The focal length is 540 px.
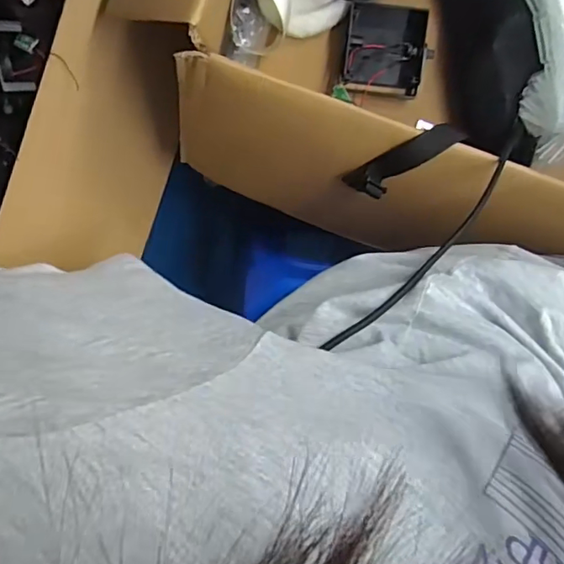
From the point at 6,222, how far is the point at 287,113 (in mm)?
373

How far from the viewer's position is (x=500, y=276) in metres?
0.40

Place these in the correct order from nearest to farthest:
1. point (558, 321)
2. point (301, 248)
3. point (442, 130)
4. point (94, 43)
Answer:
1. point (558, 321)
2. point (442, 130)
3. point (94, 43)
4. point (301, 248)

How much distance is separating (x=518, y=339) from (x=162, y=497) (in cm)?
30.6

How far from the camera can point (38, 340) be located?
0.23 metres

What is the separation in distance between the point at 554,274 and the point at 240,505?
0.34 m

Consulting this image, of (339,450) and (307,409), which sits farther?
(307,409)

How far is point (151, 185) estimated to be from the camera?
0.70m

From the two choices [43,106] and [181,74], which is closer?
[181,74]

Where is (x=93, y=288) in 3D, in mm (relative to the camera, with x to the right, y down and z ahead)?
(-98, 3, 288)

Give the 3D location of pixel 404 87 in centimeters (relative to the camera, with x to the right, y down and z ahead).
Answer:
(14.1, -22.4, 59.1)

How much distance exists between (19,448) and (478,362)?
0.28m

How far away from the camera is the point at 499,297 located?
0.40 m

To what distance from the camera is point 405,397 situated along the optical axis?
0.23 m

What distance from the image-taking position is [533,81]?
50.4 centimetres

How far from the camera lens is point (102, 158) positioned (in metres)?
0.66

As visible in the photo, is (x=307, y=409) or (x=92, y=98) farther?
(x=92, y=98)

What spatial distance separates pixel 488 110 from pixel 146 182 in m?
0.42

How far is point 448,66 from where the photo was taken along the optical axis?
58.7 centimetres

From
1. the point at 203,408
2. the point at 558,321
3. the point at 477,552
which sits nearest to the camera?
the point at 477,552

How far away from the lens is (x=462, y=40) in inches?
22.10

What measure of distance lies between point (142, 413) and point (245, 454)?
38mm

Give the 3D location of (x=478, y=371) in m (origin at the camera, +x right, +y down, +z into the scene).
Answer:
(0.126, 0.056, 0.345)
